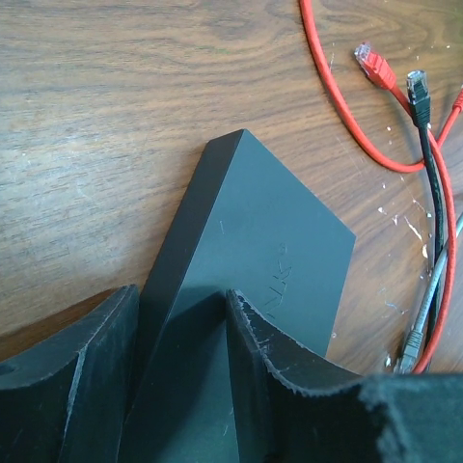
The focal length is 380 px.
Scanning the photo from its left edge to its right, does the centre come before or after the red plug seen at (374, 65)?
before
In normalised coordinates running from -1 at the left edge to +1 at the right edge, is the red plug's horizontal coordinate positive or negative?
positive
